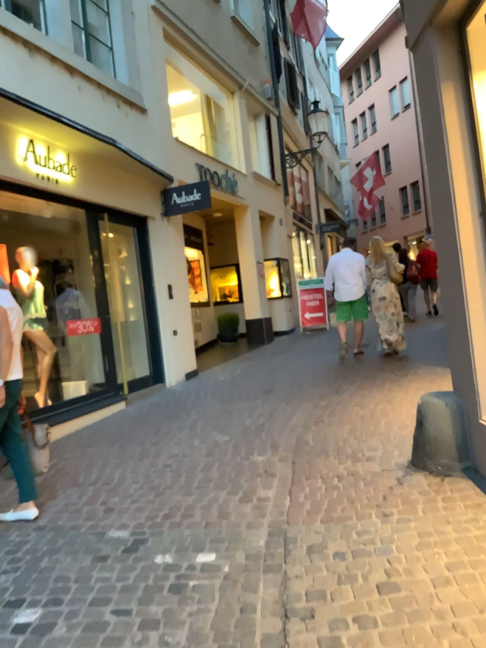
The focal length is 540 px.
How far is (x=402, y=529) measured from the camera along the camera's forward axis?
2.72 meters

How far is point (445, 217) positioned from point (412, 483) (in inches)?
62.6

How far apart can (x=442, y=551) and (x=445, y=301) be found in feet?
5.01

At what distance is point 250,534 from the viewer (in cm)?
289

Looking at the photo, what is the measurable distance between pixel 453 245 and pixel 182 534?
2.27 m

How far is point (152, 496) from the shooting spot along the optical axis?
352 centimetres

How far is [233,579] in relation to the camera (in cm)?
246

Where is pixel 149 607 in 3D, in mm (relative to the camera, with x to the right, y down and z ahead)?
(-390, 1224, 2293)

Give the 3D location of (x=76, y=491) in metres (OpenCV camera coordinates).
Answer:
(-1.14, 1.19, 3.73)

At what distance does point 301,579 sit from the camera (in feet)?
7.87

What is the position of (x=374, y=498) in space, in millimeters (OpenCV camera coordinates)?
(761, 1042, 3121)

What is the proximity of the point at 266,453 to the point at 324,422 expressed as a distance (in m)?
0.84

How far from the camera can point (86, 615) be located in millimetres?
2264

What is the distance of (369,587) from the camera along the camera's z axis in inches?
89.5

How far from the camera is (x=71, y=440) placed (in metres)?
4.99

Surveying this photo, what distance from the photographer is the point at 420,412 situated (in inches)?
137
